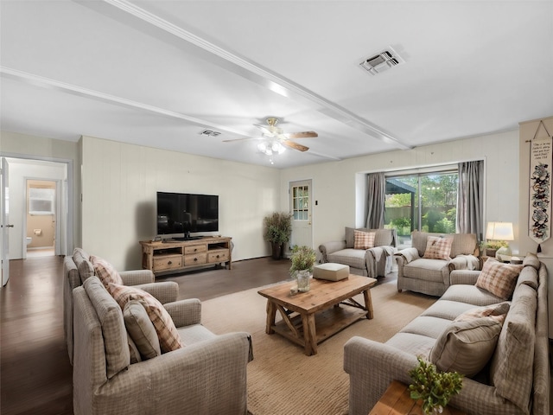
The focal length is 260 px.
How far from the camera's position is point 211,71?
2.32 meters

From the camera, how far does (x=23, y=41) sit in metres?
1.94

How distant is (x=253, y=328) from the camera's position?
114 inches

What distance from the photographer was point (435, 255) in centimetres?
422

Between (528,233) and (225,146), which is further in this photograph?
(225,146)

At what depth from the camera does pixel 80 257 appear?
2363mm

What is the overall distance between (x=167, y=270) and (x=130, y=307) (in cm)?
380

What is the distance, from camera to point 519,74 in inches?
92.9

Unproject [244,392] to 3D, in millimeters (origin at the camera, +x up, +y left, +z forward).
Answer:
(-1100, 193, 1565)

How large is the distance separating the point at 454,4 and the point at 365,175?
471cm

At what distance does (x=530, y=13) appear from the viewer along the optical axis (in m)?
1.64

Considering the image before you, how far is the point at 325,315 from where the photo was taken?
124 inches

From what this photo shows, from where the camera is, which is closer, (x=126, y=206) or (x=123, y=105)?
(x=123, y=105)

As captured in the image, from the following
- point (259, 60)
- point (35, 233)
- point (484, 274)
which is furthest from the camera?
point (35, 233)

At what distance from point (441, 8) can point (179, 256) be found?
492 centimetres

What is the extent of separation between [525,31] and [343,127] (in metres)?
2.18

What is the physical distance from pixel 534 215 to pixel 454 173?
6.37 ft

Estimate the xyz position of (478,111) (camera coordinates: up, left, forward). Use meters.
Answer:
(1.19, -2.50, 3.26)

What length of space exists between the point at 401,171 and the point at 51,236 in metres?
10.5

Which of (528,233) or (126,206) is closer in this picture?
(528,233)

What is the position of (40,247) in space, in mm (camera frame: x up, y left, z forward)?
(-1276, 7502, 8336)

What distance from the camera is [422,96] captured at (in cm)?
282

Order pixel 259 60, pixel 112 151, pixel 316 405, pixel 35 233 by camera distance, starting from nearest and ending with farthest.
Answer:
pixel 316 405 → pixel 259 60 → pixel 112 151 → pixel 35 233
